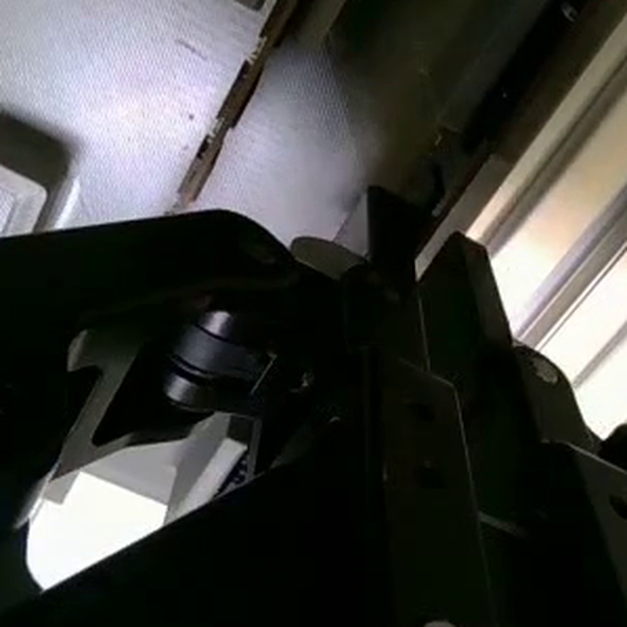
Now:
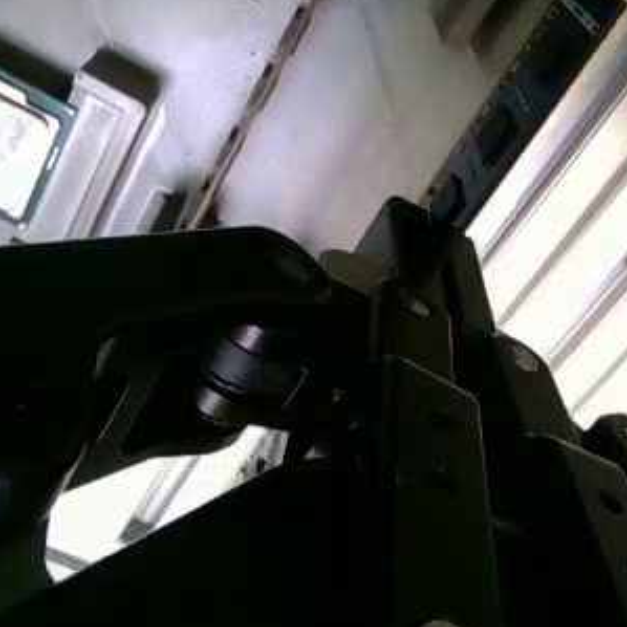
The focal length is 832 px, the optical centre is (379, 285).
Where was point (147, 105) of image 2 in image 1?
[52, 185]
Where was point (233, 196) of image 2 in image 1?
hidden
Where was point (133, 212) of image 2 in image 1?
hidden
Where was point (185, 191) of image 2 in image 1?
hidden
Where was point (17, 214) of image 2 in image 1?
out of view
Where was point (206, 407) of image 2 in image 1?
on the gripper
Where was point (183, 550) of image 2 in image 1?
on the gripper
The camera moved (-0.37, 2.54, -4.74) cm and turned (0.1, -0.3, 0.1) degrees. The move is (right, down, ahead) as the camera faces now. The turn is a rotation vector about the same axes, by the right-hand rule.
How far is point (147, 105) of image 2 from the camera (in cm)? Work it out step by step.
In image 1: (52, 185)
Lens distortion: small
With the camera's turn undone = (52, 185) rotated by (-0.1, 0.3, -0.1) degrees = (57, 187)
Shift in x = 57 − 147 = -90 px
Pixels from centre = 57 − 379 = -322 px
Depth = (focal length × move right − pixels from centre × move ahead) / shift = (832 × (-0.37) − (-322) × (-4.74)) / (-90) = (-307.84 − 1526.28) / (-90) = -1834.12 / (-90) = 20.4 cm
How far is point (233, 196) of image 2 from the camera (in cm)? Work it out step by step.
In image 1: hidden, so can't triangulate
Depth by eye ≈ 22.0 cm
